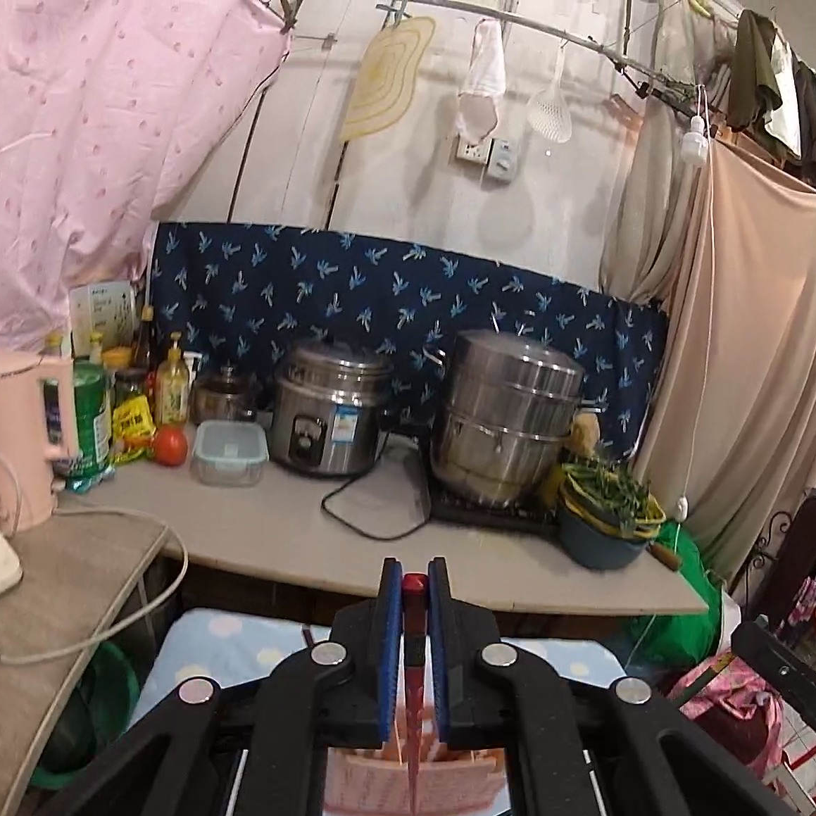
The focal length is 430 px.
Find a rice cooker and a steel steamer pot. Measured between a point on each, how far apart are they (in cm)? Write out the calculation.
Rice cooker: at (330, 412), depth ≈ 82.8 cm
Steel steamer pot: at (509, 422), depth ≈ 77.8 cm
Gap in the image plane ≈ 33.7 cm
Depth gap = 82.8 - 77.8 = 5.0 cm
Straight-line distance = sqrt(gap in the image plane^2 + depth gap^2) = sqrt(33.7^2 + 5.0^2) = 34.1 cm
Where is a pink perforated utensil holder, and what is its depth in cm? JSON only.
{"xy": [364, 788], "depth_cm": 28.9}
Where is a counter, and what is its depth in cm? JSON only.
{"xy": [286, 534], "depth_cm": 69.6}
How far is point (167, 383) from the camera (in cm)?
86.4
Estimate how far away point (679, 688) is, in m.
0.810
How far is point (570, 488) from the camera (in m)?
0.829
